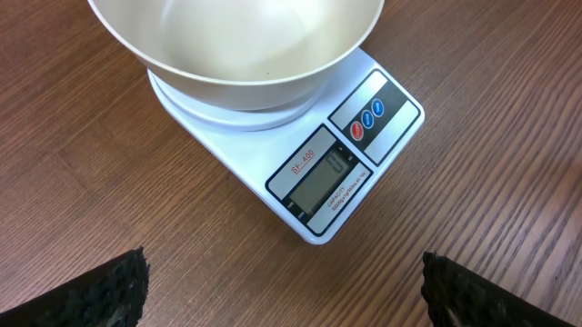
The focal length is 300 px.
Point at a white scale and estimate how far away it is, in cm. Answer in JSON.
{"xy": [310, 151], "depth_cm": 22.3}
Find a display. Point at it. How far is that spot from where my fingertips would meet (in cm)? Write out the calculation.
Where the fingertips would meet: at (288, 269), depth ~ 9.5 cm
Display: at (328, 173), depth ~ 22.3 cm
Ahead = object depth - fingertip depth = 22.3 - 9.5 = 12.8 cm
Right of the fingertips ~ 2.9 cm
Down from the fingertips ~ -2.7 cm
Straight-line distance = sqrt(ahead**2 + right**2 + down**2) = sqrt(12.8**2 + 2.9**2 + (-2.7)**2) = 13.4 cm
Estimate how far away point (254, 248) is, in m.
0.220
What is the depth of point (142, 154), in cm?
22.8
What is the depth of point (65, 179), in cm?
21.6
